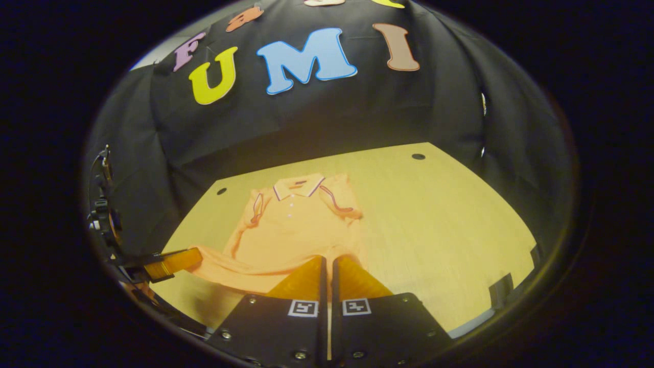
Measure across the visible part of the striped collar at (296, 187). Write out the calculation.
Actual span ≈ 15.6 cm
Edge pixels: (274, 191), (320, 183)
Span in pixels = sqrt((320 - 274)^2 + (191 - 183)^2) = 47 px
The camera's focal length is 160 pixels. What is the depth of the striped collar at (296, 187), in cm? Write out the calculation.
Depth = focal length * actual span / span in pixels = 160 * 15.6 / 47 = 53.1 cm
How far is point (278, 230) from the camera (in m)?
0.370
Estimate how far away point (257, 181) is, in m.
0.626
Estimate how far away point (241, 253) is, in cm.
31.2
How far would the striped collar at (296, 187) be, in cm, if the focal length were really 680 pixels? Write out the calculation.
Depth = focal length * actual span / span in pixels = 680 * 15.6 / 47 = 225.7 cm
